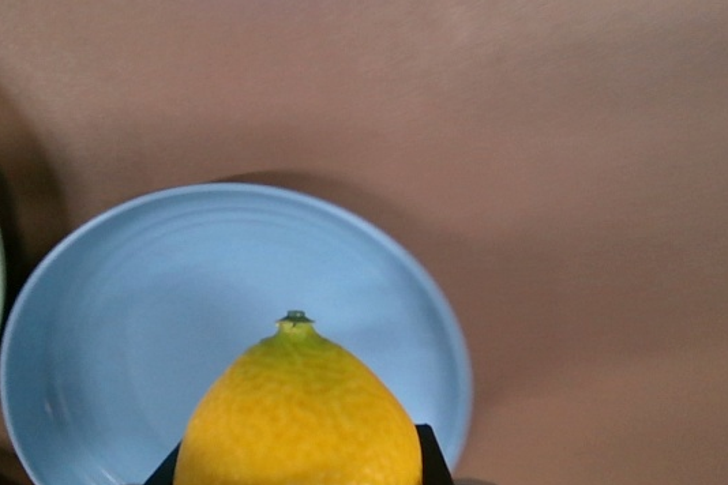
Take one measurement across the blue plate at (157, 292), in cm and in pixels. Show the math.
True size ≈ 18.6 cm
Edge pixels: (1, 369), (451, 308)
Size in the image = sqrt((451 - 1)^2 + (369 - 308)^2) = 454 px
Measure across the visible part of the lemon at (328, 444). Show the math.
True size ≈ 5.5 cm
Edge pixels: (182, 444), (419, 444)
Size in the image = 419 - 182 = 237 px
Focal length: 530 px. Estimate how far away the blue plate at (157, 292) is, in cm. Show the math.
Depth = focal length * true size / size in the image = 530 * 18.6 / 454 = 21.7 cm
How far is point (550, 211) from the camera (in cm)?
23.1
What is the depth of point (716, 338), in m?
0.253
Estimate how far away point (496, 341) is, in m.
0.249
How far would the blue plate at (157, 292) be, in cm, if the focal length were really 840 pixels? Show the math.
Depth = focal length * true size / size in the image = 840 * 18.6 / 454 = 34.4 cm
